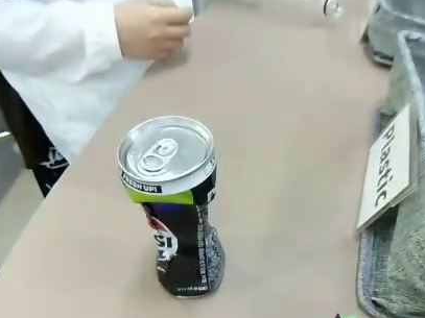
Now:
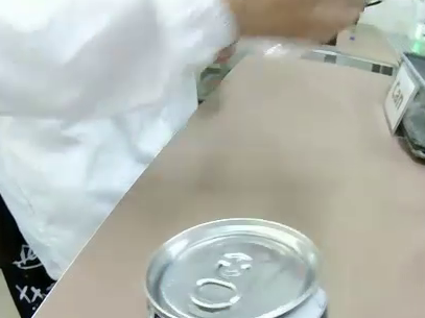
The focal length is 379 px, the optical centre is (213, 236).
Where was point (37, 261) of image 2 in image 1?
[63, 160]
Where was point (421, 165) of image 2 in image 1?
[378, 68]
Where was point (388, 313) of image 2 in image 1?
[310, 177]
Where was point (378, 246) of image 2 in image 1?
[315, 129]
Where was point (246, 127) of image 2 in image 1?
[228, 38]
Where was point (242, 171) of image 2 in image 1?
[217, 73]
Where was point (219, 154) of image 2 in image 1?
[201, 61]
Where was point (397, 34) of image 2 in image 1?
out of view
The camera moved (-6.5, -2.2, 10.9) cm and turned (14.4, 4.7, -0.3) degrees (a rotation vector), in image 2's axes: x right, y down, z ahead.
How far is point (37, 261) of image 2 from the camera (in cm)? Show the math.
In image 1: (63, 160)
Lens distortion: too large to triangulate
Depth by eye ≈ 74.9 cm
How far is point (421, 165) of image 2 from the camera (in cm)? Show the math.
In image 1: (378, 68)
Lens distortion: too large to triangulate
Depth by eye ≈ 41.4 cm
